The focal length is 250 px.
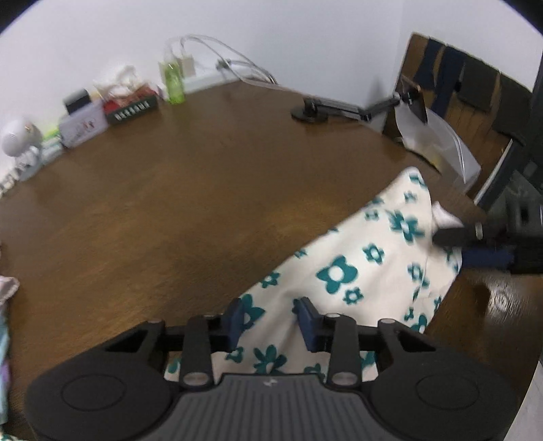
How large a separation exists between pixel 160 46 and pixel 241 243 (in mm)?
506

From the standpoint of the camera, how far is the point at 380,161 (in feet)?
0.980

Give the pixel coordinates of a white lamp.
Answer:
[15, 136]

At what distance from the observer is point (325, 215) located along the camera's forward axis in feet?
0.791

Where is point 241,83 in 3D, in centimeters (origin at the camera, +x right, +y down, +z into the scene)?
(-6.3, -35.8, 47.8)

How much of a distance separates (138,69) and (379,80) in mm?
872

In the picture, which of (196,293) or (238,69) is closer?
(196,293)

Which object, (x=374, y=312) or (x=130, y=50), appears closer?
(x=374, y=312)

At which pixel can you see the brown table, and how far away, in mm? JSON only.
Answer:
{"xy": [187, 204], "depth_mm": 253}

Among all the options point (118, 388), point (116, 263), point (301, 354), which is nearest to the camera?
point (118, 388)

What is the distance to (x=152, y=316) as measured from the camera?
18.2cm

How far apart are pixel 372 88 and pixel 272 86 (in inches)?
23.72

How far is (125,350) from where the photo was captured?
73mm

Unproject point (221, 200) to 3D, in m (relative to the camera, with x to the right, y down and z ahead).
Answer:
(-0.050, -0.045, 0.255)

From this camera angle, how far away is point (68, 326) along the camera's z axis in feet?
0.555

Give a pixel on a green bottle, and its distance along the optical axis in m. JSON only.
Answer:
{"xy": [175, 83], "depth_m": 0.407}

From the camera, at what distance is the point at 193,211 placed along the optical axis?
0.246 m

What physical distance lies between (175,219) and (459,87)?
742mm

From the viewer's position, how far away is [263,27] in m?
0.464

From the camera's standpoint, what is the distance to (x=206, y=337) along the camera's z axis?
0.084 m
